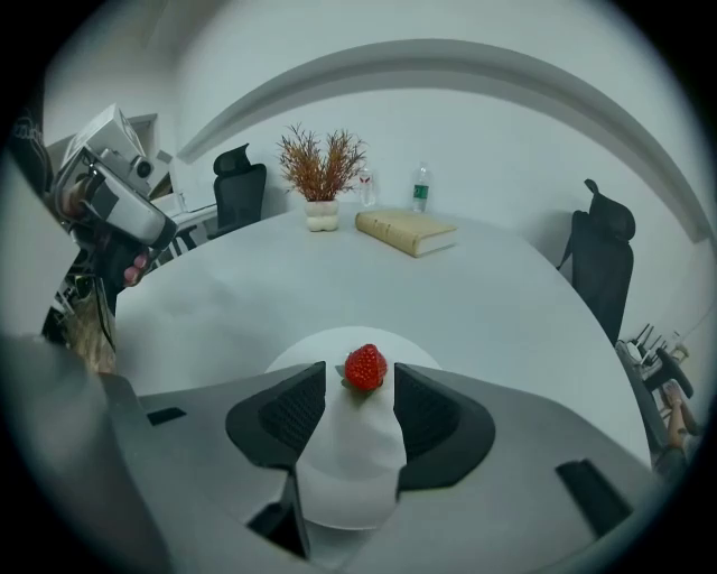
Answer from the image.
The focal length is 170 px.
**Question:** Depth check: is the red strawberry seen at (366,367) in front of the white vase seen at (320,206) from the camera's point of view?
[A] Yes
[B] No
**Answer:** A

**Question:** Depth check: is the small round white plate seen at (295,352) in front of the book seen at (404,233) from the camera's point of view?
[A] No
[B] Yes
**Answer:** B

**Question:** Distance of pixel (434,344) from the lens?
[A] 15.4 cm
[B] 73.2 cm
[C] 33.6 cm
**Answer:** A

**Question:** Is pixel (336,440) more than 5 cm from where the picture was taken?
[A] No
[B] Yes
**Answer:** B

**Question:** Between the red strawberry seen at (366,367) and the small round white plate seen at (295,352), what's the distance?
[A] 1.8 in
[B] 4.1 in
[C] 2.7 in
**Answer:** C

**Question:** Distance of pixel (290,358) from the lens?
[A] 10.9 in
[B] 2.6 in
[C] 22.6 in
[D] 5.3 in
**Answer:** D

